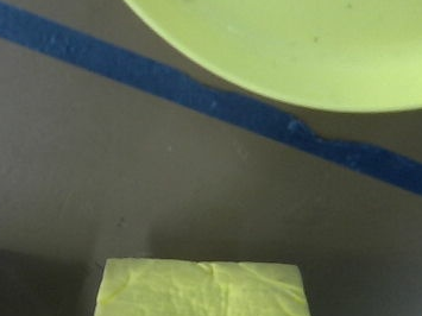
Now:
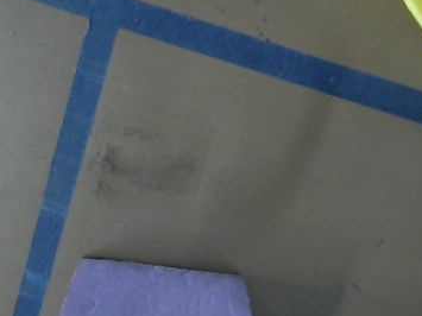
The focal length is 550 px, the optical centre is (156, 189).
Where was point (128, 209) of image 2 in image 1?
out of view
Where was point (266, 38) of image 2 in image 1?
out of view
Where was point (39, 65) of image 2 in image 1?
out of view
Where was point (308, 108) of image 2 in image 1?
[30, 70]
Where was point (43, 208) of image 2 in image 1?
out of view
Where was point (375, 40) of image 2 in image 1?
out of view
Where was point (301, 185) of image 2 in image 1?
[32, 153]
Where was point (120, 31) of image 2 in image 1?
out of view
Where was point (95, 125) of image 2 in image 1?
out of view
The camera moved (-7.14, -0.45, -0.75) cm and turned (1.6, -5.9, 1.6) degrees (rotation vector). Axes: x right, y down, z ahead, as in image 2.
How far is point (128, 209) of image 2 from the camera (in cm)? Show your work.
In image 1: out of view, so can't triangulate
Depth by eye ≈ 19.6 cm
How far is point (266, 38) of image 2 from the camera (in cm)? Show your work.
In image 1: out of view, so can't triangulate
Depth by eye ≈ 17.3 cm
